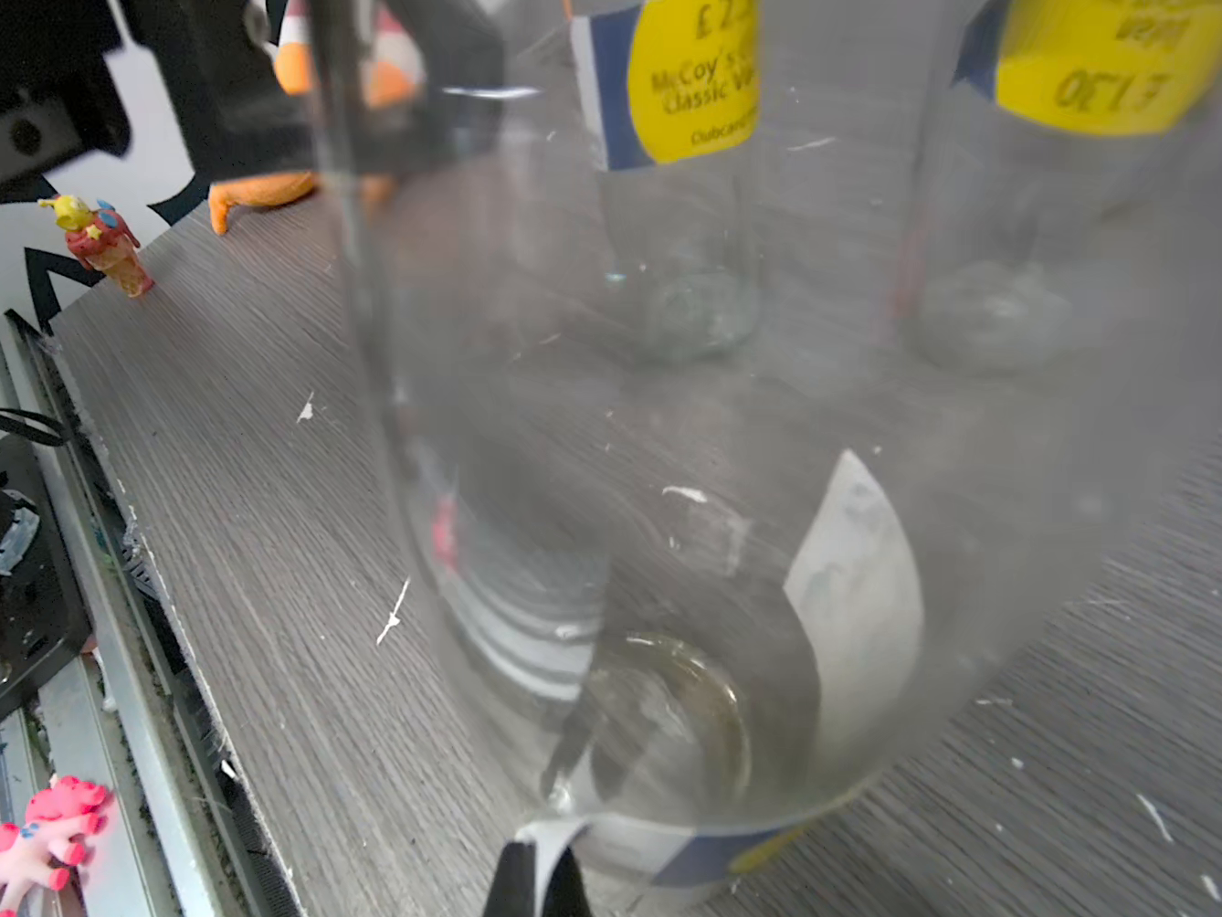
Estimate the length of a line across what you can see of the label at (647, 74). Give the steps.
True size ≈ 4.7 cm
Edge pixels: (580, 88), (756, 52)
Apparent size = √((756 - 580)² + (88 - 52)²) = 180 px
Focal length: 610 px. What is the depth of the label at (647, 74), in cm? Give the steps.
Depth = focal length · true size / apparent size = 610 · 4.7 / 180 = 15.9 cm
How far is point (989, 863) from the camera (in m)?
0.140
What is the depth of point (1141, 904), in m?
0.129
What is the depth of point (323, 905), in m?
0.184
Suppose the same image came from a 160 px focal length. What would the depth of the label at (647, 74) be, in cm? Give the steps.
Depth = focal length · true size / apparent size = 160 · 4.7 / 180 = 4.2 cm
